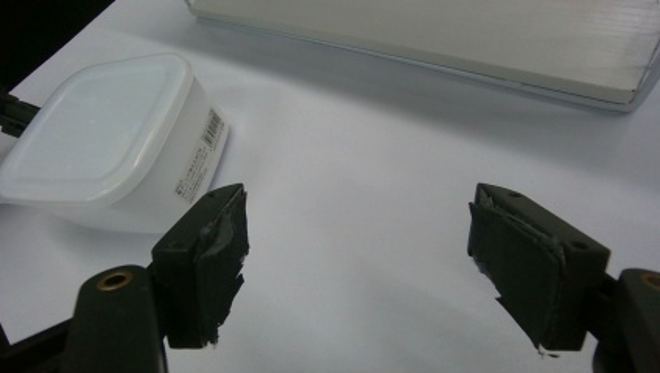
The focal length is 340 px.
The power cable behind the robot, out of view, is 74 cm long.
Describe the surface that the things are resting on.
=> They are resting on a smooth, plain white surface.
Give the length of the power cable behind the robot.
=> 74 cm
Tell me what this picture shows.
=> Two dark gripper fingers with worn pads reach over a white surface, with a lidded white plastic container at the left and part of a flat, pale rectangular object at the top.
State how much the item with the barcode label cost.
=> I can't tell what it cost from the photo.
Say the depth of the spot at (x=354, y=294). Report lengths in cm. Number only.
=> 17.7
